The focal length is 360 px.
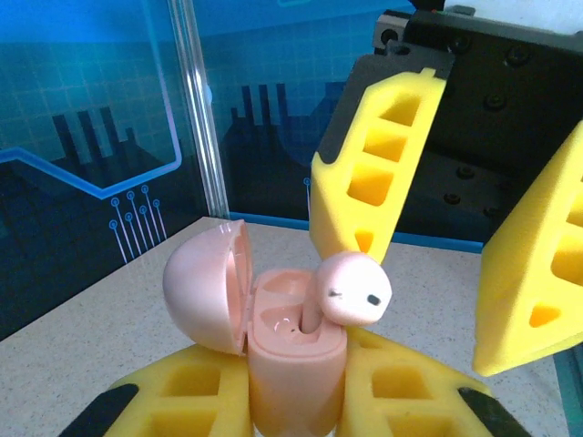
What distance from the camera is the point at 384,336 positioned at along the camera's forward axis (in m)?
0.460

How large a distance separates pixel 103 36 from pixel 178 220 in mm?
394

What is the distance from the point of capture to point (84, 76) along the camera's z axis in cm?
59.8

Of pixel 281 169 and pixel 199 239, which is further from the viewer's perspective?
pixel 281 169

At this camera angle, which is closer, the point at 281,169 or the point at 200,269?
the point at 200,269

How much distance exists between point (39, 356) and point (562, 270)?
0.602m

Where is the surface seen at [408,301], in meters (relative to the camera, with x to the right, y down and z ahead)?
(0.172, 0.123, 0.519)

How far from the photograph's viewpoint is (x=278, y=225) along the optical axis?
0.851 meters

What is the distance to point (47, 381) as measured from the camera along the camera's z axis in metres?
0.442

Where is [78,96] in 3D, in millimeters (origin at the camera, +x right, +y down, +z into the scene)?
(-360, -205, 594)

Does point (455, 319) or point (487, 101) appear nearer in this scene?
point (487, 101)

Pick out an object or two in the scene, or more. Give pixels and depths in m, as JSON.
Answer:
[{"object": "pale pink charging case", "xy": [296, 364], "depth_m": 0.061}]

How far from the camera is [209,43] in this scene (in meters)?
0.761

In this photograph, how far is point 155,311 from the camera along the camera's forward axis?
0.554 m

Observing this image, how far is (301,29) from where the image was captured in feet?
2.174

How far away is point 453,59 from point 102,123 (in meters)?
0.673

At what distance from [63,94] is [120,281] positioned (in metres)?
0.332

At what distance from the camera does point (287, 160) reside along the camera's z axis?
31.20 inches
